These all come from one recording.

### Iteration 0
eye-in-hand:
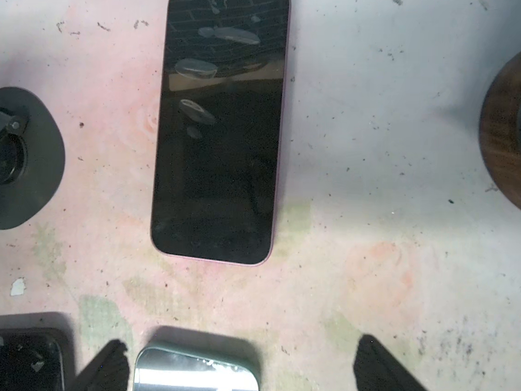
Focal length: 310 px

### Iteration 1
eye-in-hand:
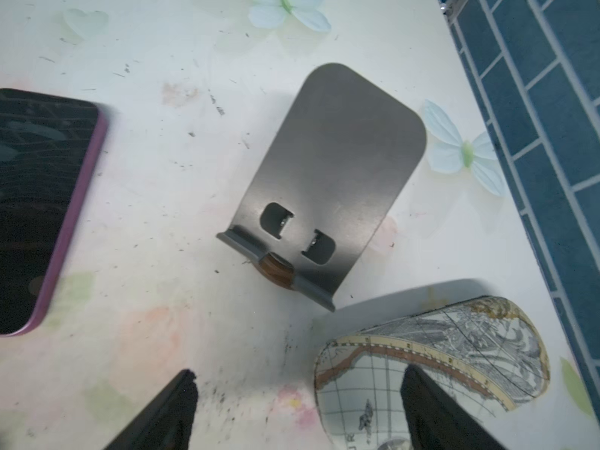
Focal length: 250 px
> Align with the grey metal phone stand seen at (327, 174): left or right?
right
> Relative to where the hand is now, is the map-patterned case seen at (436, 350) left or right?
right
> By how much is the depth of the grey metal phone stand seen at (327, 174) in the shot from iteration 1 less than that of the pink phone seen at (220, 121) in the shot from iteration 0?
0.044 m
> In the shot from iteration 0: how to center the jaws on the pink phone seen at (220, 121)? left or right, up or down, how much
left: 0.007 m; up: 0.034 m
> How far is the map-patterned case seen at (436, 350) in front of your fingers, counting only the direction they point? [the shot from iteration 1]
0.042 m
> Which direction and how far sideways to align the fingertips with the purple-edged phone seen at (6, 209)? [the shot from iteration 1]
left: 0.170 m
